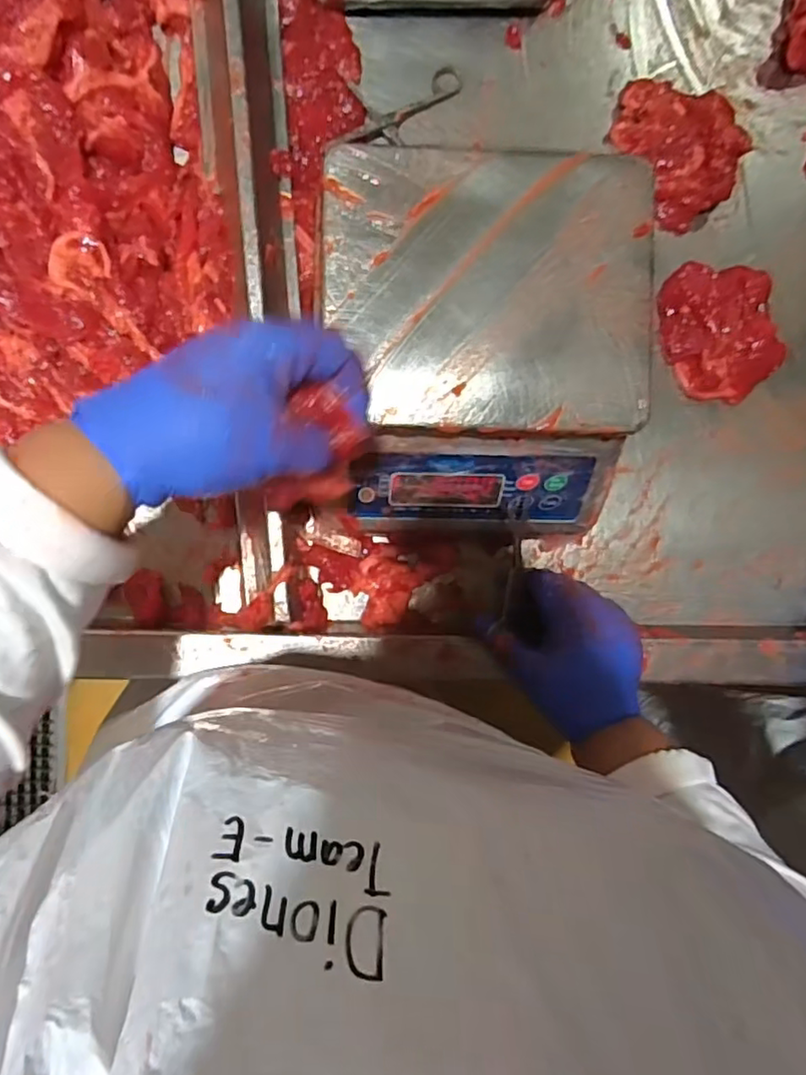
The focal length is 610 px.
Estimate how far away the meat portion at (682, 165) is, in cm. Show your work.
Opposite edges: (628, 82), (708, 214)
True size ≈ 13.1 cm
Size in pixels = sqrt((708 - 628)^2 + (214 - 82)^2) = 154 px
Depth = focal length * true size / size in pixels = 610 * 13.1 / 154 = 51.9 cm
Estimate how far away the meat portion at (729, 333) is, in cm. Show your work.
Opposite edges: (731, 266), (731, 404)
True size ≈ 11.8 cm
Size in pixels = 404 - 266 = 138 px
Depth = focal length * true size / size in pixels = 610 * 11.8 / 138 = 52.2 cm
